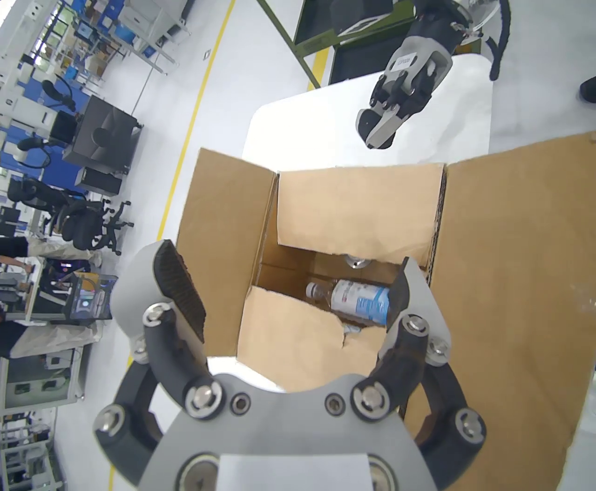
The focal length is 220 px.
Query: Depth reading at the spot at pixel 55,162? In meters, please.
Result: 2.83
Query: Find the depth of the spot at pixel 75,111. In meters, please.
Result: 2.62
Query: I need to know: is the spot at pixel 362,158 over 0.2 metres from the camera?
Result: yes
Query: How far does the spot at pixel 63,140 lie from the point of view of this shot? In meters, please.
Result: 2.56
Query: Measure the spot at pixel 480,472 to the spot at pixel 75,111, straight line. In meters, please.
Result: 4.28
